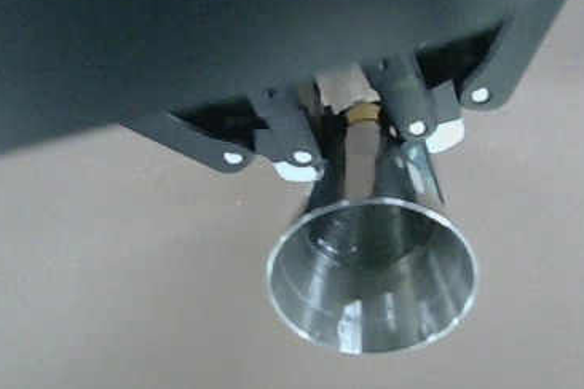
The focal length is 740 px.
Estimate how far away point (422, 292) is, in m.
0.182
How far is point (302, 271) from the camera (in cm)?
18.4
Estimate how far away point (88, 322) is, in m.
0.392
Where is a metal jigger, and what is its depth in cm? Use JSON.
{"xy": [372, 273], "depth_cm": 19.1}
